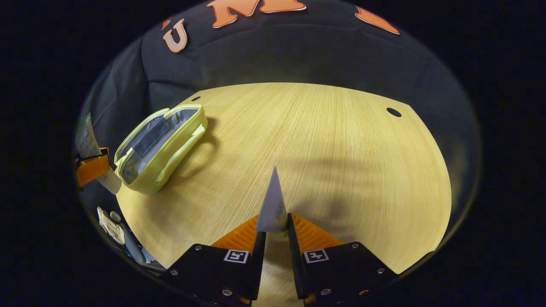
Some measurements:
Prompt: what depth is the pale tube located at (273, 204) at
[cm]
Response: 10.9 centimeters.

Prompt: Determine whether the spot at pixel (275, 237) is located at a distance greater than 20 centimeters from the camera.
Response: No.

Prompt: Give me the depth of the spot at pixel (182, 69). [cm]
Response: 49.8 centimeters.

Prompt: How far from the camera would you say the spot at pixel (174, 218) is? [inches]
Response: 7.4 inches.

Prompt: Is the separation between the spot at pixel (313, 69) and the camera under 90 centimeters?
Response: Yes.

